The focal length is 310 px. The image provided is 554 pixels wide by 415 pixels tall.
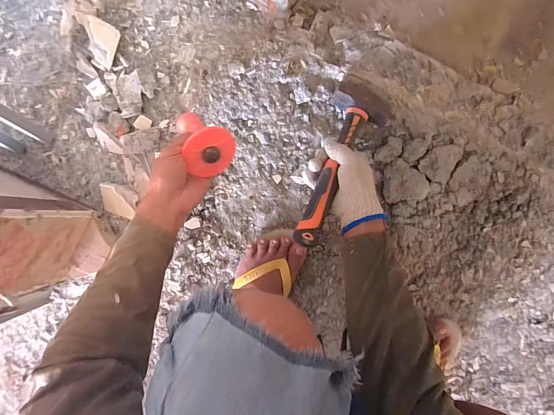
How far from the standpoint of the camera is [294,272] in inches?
23.07

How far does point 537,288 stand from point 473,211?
20.4 cm

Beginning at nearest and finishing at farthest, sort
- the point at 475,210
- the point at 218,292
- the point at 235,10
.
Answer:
the point at 218,292 → the point at 235,10 → the point at 475,210

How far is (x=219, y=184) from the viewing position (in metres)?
0.588

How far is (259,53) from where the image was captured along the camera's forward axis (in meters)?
0.540

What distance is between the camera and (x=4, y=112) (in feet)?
1.493

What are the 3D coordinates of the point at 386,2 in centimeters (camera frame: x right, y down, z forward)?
(18.8, -35.4, 53.9)

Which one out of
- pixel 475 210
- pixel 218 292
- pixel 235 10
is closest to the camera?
pixel 218 292

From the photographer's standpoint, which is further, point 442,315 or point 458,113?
point 442,315

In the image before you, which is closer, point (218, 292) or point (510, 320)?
point (218, 292)

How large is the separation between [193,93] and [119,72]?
0.433 ft

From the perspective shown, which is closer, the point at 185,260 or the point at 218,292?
the point at 218,292

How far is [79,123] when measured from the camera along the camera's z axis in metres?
0.564

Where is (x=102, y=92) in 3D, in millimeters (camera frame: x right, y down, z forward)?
(-305, -202, 548)

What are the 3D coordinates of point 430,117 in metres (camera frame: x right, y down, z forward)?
(0.274, -0.160, 0.558)

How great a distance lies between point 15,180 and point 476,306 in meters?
0.875

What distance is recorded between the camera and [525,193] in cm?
57.7

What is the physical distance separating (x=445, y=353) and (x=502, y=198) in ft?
1.027

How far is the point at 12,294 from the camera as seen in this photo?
0.427m

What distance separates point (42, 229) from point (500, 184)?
743 mm

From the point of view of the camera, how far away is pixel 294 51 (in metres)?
0.539

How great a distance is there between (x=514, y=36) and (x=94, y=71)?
0.730 m

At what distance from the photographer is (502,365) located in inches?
25.22
